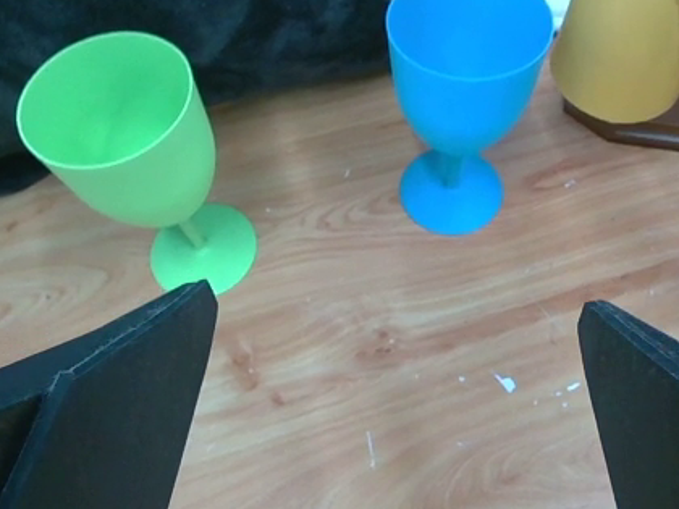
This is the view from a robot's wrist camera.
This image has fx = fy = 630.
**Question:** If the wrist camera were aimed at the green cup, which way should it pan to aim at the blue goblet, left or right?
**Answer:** right

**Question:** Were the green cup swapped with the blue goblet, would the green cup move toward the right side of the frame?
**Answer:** yes

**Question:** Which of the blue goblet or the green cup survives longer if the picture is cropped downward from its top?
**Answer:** the green cup

